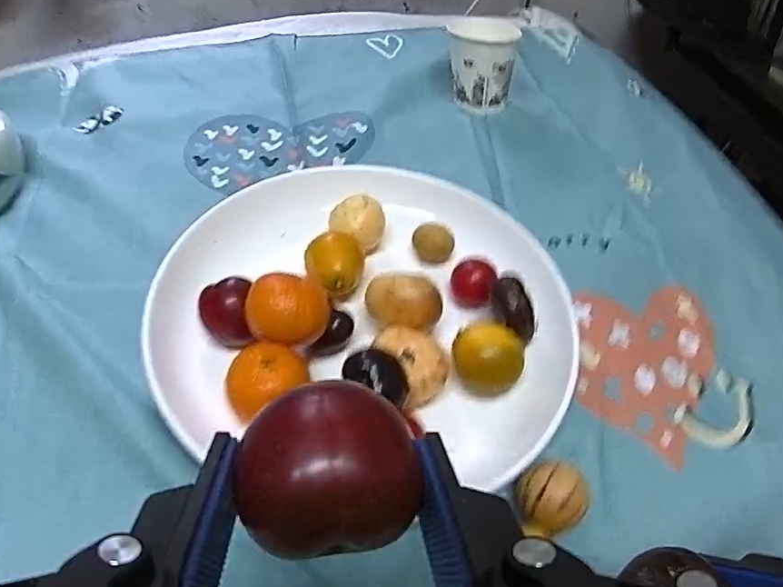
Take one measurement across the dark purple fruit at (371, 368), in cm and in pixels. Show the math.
Actual size ≈ 3.3 cm
Edges: (348, 356), (408, 388)
Size in the image = √((408 − 348)² + (388 − 356)²) = 68 px
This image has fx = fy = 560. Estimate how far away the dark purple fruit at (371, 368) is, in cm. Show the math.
Distance from the camera = focal length × actual size ÷ size in the image = 560 × 3.3 ÷ 68 = 27.2 cm
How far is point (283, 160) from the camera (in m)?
0.46
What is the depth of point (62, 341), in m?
0.33
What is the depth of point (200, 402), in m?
0.30
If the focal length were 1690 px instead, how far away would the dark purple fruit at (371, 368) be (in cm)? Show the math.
Distance from the camera = focal length × actual size ÷ size in the image = 1690 × 3.3 ÷ 68 = 82.0 cm
